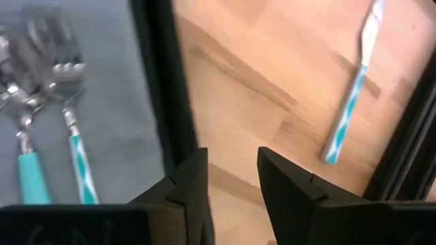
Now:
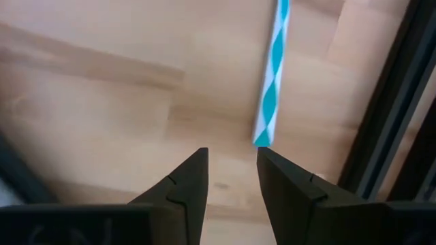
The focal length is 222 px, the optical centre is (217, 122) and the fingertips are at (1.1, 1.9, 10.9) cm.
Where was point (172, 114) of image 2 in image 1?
[282, 126]
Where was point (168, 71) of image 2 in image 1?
[289, 97]
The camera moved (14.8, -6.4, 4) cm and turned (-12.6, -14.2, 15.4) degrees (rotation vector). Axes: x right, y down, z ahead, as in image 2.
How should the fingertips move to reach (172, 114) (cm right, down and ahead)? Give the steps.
Same point in image 1: (282, 126)
Lens distortion: small
Corrected for the turn = (282, 126) rotated by (12.6, 14.2, -15.4) degrees = (342, 46)
Parallax in x = 342 - 172 = 170 px
Pixels from centre = 342 - 217 = 125 px
Depth = (focal length * move right - pixels from centre * move ahead) / parallax = (222 * 14.8 - 125 * 4) / 170 = (3285.6 - 500) / 170 = 2785.6 / 170 = 16.4 cm
Right of the camera = (x - centre x) * depth / focal length = (172 - 217) * 16.4 / 222 = -3.3 cm
Down from the camera = (y - centre y) * depth / focal length = (114 - 122) * 16.4 / 222 = -0.6 cm
Offset = (right, down, depth) - fingertips = (-3.3, -0.6, 16.4) - (1.1, 1.9, 10.9) = (-4.4, -2.5, 5.5) cm
Would the fingertips close on that exact spot? no
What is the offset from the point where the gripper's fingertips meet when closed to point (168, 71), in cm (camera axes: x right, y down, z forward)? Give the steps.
Same point in image 1: (289, 97)
Lens distortion: small
Corrected for the turn = (289, 97) rotated by (12.6, 14.2, -15.4) degrees = (345, 9)
Parallax in x = 345 - 168 = 177 px
Pixels from centre = 345 - 217 = 128 px
Depth = (focal length * move right - pixels from centre * move ahead) / parallax = (222 * 14.8 - 128 * 4) / 177 = (3285.6 - 512) / 177 = 2773.6 / 177 = 15.7 cm
Right of the camera = (x - centre x) * depth / focal length = (168 - 217) * 15.7 / 222 = -3.5 cm
Down from the camera = (y - centre y) * depth / focal length = (71 - 122) * 15.7 / 222 = -3.6 cm
Offset = (right, down, depth) - fingertips = (-3.5, -3.6, 15.7) - (1.1, 1.9, 10.9) = (-4.6, -5.5, 4.8) cm
Would the fingertips close on that exact spot? no
